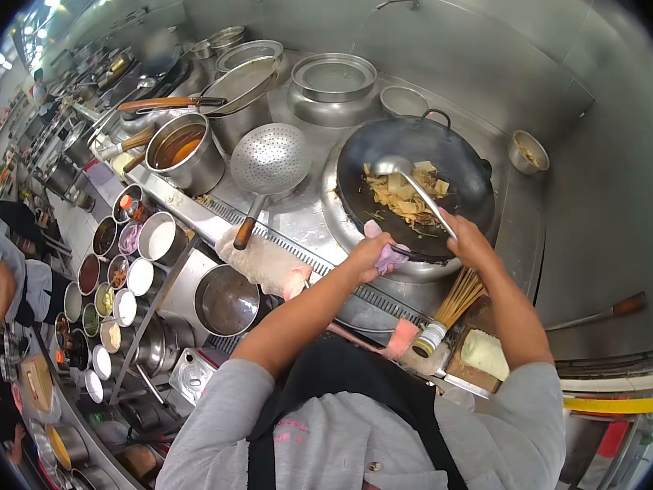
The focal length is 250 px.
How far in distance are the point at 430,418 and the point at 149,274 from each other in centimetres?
75.8

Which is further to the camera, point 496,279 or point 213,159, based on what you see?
point 213,159

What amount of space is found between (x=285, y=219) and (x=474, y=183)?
57.5 cm

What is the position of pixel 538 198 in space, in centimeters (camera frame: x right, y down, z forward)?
(80.8, -18.5, 69.3)

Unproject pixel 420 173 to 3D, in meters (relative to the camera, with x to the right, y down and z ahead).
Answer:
(0.278, -0.214, 0.686)

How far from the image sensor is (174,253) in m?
0.69

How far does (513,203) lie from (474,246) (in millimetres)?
497

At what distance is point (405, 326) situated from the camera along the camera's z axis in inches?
22.30

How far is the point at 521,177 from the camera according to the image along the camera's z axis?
0.72 meters

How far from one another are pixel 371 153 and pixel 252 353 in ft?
1.85

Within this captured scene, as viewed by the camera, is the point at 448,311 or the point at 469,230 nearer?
the point at 469,230

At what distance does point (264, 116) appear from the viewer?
0.75 meters

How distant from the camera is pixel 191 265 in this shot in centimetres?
126.3

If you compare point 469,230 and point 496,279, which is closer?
point 496,279

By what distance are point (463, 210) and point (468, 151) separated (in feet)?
0.63

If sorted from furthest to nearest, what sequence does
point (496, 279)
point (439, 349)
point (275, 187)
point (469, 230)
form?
point (275, 187) → point (439, 349) → point (469, 230) → point (496, 279)

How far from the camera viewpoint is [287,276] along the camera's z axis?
0.63 m

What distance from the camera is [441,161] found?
0.68m

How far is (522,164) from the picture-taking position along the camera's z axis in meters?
0.71

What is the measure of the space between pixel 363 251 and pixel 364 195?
232 mm

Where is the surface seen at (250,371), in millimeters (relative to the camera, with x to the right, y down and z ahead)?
(-99, 163, 285)

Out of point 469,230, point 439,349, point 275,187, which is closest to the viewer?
point 469,230

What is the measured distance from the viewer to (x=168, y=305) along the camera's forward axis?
3.795 ft
